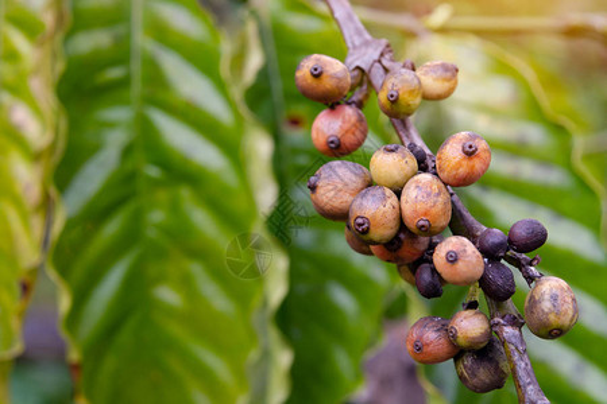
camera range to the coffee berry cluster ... 8.4 inches
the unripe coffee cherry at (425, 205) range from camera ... 8.4 inches
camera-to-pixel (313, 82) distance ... 9.2 inches
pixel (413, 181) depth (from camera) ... 8.6 inches
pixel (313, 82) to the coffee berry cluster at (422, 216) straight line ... 1.7 inches
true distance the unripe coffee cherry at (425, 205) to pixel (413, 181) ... 0.3 inches
